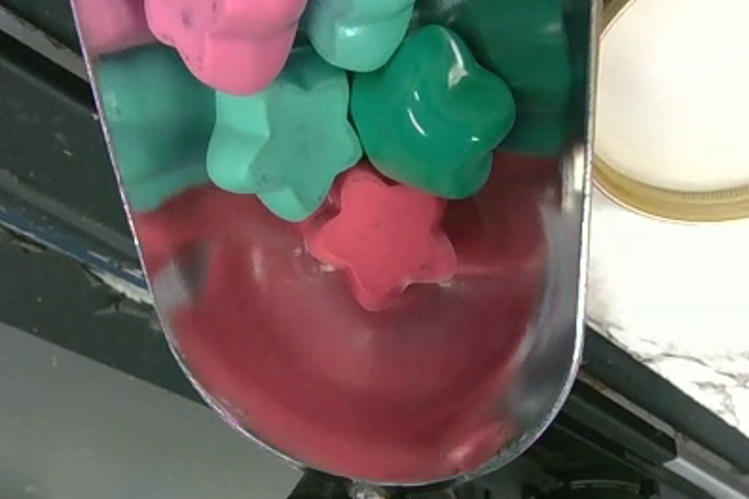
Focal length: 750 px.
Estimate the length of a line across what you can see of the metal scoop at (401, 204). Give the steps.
Real size: about 5.5 cm
Endpoints: (126, 204), (584, 204)
Size in pixels = 584 - 126 = 458 px
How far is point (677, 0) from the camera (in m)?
0.171
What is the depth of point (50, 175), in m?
0.231
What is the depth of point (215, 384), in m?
0.100
